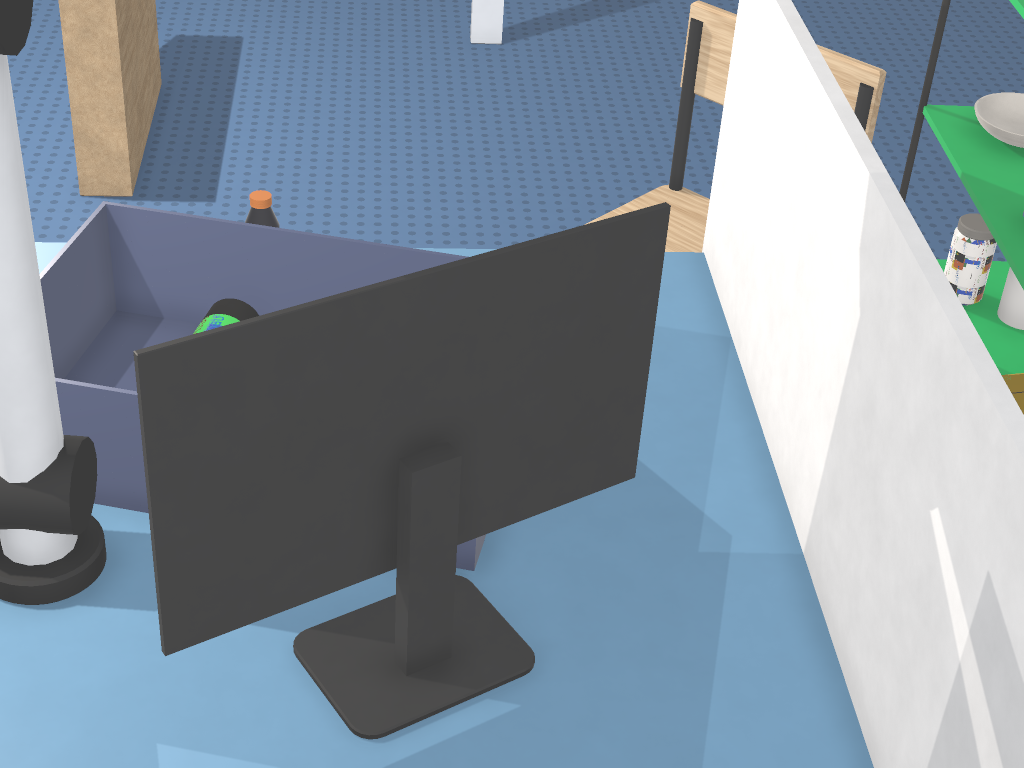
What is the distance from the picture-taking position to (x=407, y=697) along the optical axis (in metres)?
1.627

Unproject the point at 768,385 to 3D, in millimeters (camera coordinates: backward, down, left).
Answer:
(-2032, 2, -329)

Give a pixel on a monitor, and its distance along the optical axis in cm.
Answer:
(396, 455), 151.1 cm

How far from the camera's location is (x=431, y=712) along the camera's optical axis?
1.615 meters

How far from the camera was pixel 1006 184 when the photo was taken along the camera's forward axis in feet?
6.808

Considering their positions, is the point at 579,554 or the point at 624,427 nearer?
the point at 624,427

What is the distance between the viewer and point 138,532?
5.990 feet

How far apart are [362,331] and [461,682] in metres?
0.439

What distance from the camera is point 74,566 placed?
67.78 inches

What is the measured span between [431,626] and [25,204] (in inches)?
22.78

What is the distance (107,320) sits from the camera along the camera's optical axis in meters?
2.170

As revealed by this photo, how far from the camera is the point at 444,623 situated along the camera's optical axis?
1641mm

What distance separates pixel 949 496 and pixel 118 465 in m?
0.938

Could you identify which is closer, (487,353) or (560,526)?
(487,353)

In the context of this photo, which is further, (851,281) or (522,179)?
(522,179)

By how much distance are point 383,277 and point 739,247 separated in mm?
500

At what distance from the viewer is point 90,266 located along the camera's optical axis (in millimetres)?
2084

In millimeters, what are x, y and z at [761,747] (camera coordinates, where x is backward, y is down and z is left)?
(-1613, 370, -254)
